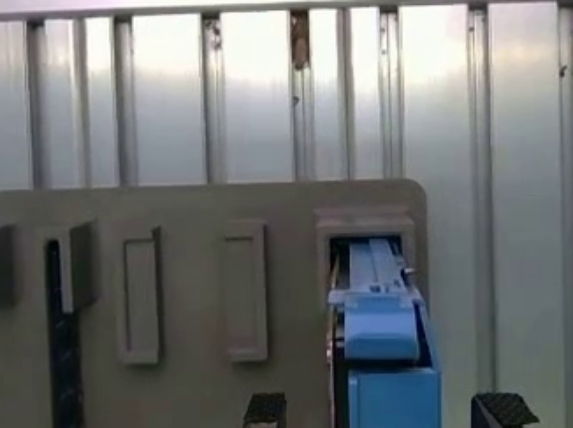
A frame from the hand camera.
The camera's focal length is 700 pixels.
Operator: Checking: how far is the blue bracket seen at (392, 400) from my camera right now? (in meters) Answer in JSON.
Robot: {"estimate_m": 0.158}
Operator: how about the point at (111, 355), is it farther than 0.57 m from the camera
Answer in JSON.
Robot: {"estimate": false}
Operator: What distance is the point at (491, 386) from the camera at? (in meters) Answer in JSON.
Robot: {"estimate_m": 0.319}
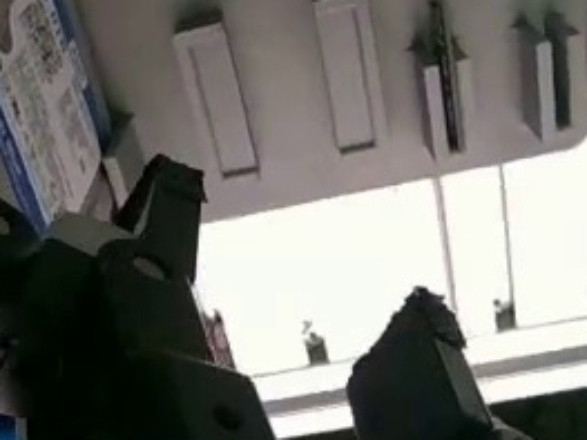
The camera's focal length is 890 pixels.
Operator: Checking: how far is the point at (215, 79) from my camera right now? (in meters) Answer in JSON.
Robot: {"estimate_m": 0.309}
Operator: how about the disk seen at (7, 70), is it farther than 0.089 m from the camera
Answer in JSON.
Robot: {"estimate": true}
Operator: What distance is the point at (505, 41) from the camera at? (in meters) Answer in JSON.
Robot: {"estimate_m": 0.316}
